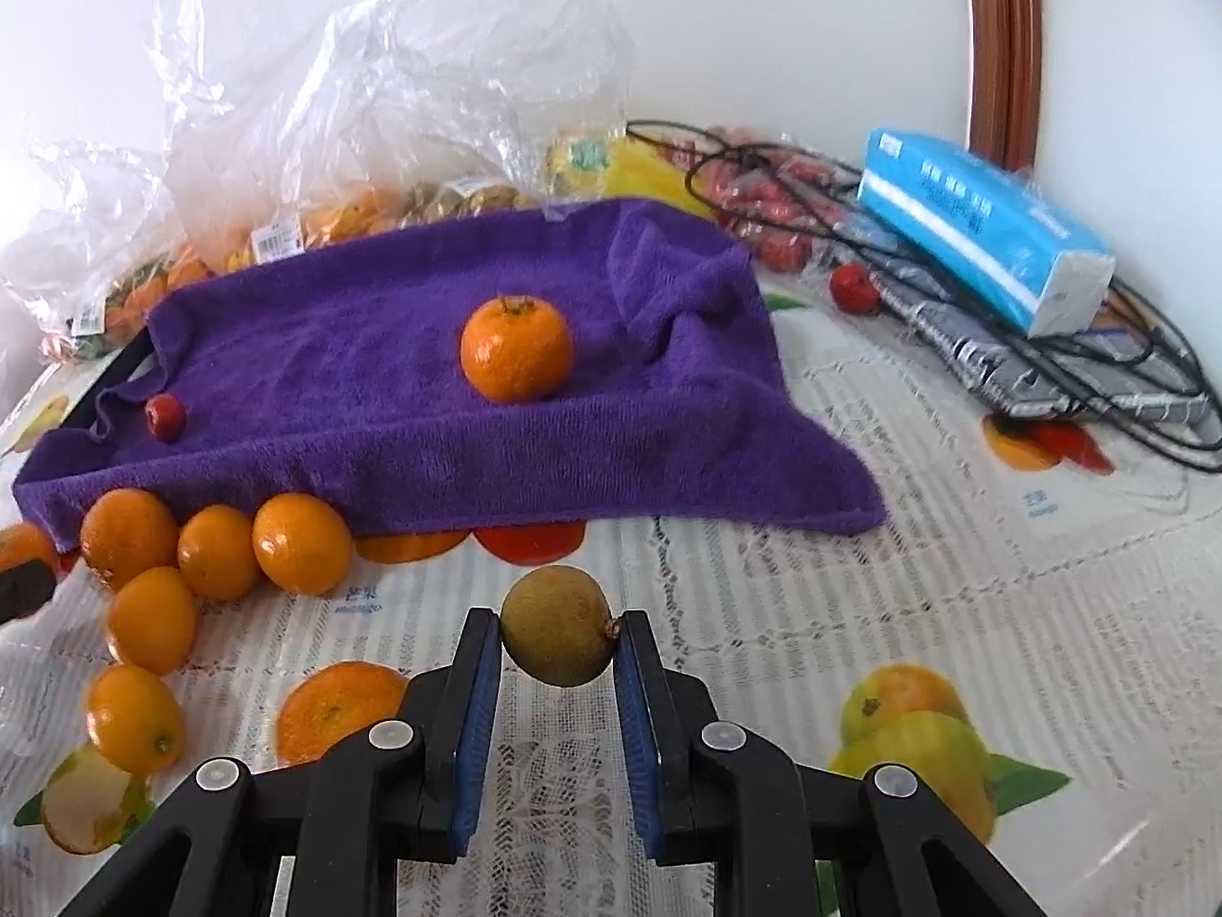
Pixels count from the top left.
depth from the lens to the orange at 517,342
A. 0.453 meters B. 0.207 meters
B
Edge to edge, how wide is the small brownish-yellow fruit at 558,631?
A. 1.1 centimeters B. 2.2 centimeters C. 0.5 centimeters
B
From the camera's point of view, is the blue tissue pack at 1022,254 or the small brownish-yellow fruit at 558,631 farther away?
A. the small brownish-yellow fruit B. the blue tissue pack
B
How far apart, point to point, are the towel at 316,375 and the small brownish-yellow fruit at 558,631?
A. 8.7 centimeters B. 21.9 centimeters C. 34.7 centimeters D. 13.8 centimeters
B
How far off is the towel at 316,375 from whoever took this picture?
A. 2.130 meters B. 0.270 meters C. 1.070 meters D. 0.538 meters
B
